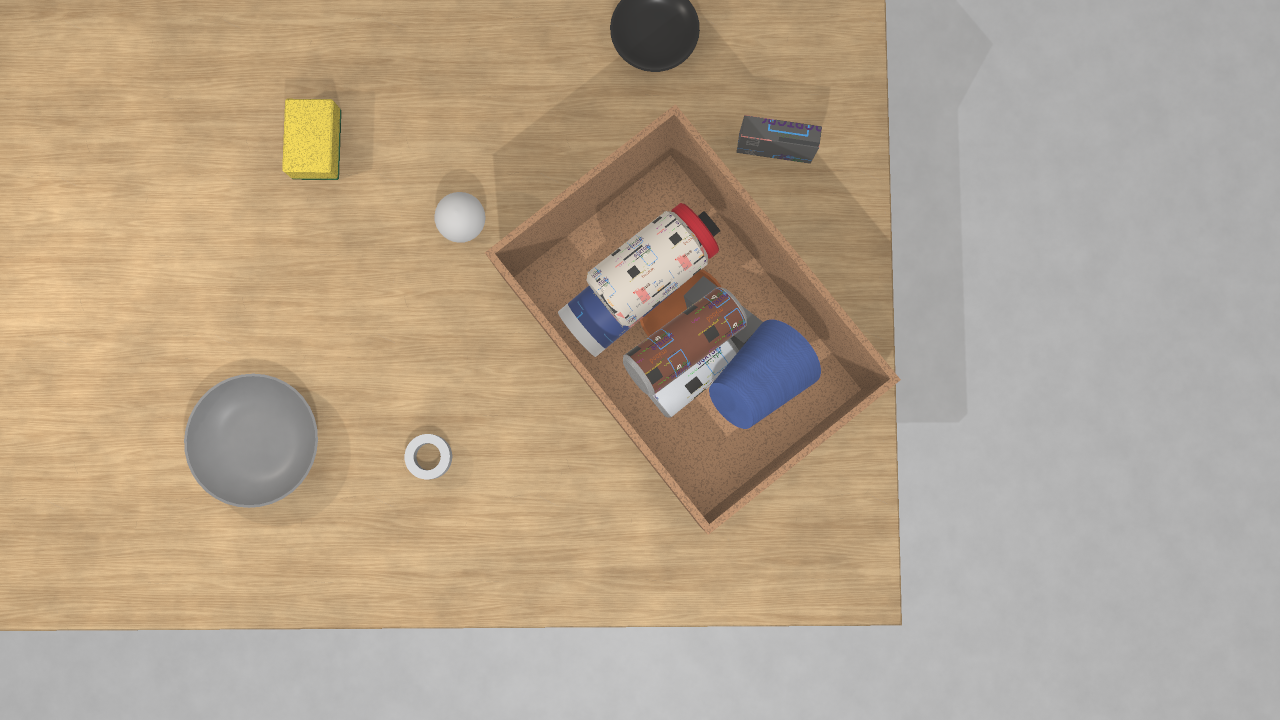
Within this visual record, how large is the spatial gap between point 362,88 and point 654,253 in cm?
46.2

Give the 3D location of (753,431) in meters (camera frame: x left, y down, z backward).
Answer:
(-0.135, 0.085, -1.415)

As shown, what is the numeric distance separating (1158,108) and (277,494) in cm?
177.7

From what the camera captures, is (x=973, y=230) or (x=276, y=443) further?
(x=973, y=230)

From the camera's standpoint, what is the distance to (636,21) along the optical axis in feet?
4.79

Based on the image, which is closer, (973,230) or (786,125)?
(786,125)

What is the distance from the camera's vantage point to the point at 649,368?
4.058 ft

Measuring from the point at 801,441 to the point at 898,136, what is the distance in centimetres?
108.7

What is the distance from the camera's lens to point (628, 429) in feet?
4.10

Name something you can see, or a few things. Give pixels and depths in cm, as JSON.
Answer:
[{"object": "cup", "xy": [765, 374], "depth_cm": 126.0}, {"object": "jar", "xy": [652, 264], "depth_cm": 125.9}]

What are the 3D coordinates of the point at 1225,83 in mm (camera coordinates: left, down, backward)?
(-1116, -527, -2270)

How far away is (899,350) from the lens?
222.4 centimetres

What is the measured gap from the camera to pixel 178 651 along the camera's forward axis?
217.5cm

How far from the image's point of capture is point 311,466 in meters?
1.38

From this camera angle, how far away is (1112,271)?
2237mm

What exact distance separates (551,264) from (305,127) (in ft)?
1.09

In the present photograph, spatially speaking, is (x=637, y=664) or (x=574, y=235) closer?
(x=574, y=235)

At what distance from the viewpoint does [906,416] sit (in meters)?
2.21
